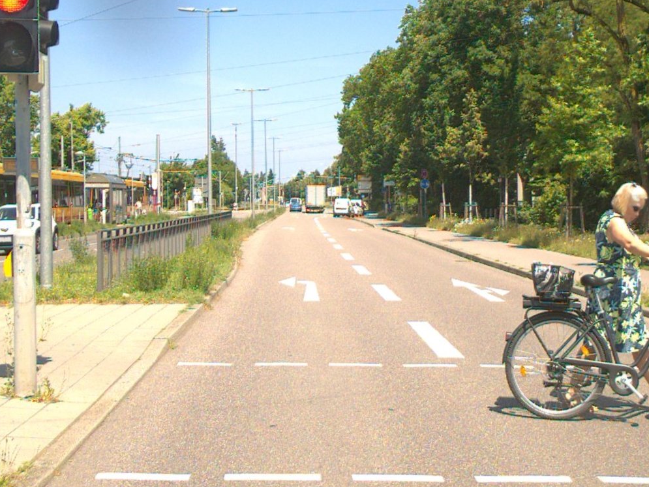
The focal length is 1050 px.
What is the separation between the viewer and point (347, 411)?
7.63 meters

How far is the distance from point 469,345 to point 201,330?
3.18 m

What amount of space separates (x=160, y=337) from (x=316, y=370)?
2.18 meters

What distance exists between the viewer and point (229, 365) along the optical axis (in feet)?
31.9

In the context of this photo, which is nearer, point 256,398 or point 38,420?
point 38,420

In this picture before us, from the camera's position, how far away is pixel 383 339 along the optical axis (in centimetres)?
1169

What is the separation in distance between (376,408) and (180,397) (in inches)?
61.0

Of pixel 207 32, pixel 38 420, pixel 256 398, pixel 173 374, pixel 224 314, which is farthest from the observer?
pixel 207 32

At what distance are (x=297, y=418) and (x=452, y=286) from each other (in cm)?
1162

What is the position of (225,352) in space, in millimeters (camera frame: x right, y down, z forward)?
(-1019, 1061, 10886)

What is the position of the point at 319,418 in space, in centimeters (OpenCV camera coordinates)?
(-4, 118, 751)

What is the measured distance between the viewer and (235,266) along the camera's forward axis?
74.0ft

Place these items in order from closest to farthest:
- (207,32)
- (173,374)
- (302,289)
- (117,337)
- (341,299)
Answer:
(173,374) → (117,337) → (341,299) → (302,289) → (207,32)

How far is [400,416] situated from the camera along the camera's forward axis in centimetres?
753

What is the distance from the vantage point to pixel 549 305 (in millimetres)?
7563

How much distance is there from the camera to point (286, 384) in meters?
8.88

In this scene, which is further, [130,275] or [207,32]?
[207,32]

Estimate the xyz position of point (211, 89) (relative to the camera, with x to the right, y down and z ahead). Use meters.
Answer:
(-4.51, -5.82, 41.55)

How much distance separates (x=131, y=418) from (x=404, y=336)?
5288 millimetres

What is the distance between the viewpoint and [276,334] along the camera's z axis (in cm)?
1199

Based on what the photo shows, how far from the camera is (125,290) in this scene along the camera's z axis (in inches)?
607

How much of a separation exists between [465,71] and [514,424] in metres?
52.8

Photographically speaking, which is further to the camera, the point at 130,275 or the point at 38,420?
the point at 130,275
